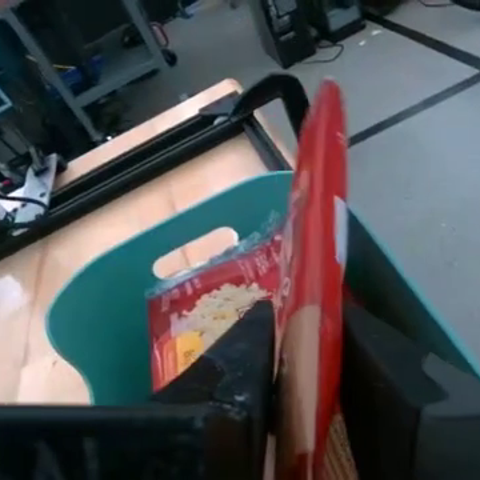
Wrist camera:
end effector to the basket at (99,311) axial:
5.4 inches
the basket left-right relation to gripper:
Left
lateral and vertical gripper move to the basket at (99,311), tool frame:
4.3 inches to the left / 3.1 inches down
